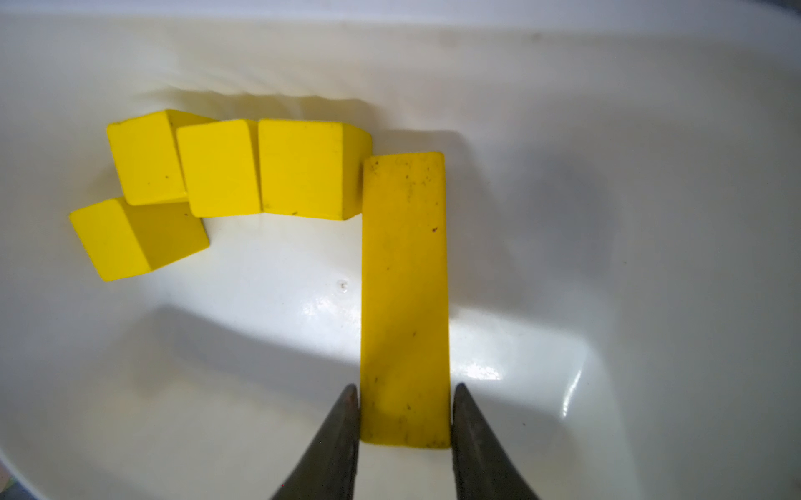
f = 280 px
### To pick up the yellow bar at pixel (404, 242), how wide is it across? A rough figure will do. Spell it out.
twenty-seven millimetres

